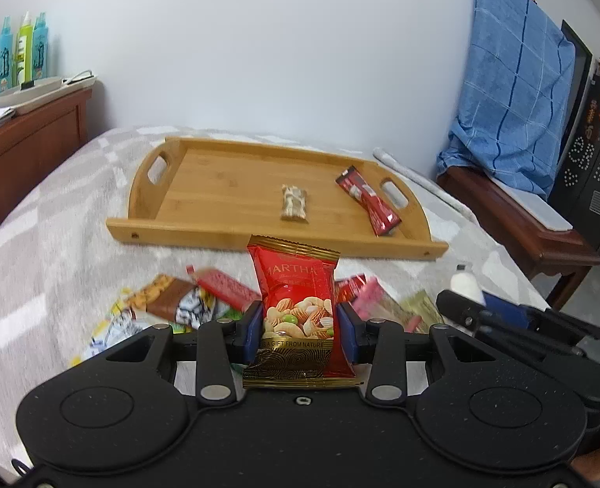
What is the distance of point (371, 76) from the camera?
2.039 feet

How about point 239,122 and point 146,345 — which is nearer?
point 146,345

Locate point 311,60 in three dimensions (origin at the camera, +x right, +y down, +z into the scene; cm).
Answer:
(2.5, -42.7, 58.6)

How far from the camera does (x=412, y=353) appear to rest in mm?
93

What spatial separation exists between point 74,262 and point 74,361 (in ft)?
0.373

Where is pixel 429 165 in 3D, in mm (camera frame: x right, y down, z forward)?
(386, -232, 792)

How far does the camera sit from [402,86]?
63.9 cm

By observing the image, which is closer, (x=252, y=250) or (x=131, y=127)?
(x=252, y=250)

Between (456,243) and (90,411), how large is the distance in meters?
0.459

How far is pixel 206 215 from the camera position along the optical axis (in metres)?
0.308

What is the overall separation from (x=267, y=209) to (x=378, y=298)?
0.550 ft

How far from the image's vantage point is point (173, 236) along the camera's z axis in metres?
0.256

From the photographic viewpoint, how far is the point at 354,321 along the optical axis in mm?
114

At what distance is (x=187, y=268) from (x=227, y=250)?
52mm

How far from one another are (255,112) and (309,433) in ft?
2.317

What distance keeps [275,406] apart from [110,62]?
797mm

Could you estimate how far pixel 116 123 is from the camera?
600 millimetres

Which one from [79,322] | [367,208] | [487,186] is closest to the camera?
[79,322]

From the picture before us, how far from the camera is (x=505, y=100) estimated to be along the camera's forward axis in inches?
22.99

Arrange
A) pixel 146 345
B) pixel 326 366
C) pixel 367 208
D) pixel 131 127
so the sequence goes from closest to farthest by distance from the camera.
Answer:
pixel 146 345 < pixel 326 366 < pixel 367 208 < pixel 131 127

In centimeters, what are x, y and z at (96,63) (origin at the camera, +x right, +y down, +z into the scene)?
(-51.0, -44.4, 48.8)

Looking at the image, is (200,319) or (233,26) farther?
(233,26)

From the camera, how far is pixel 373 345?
0.099 metres
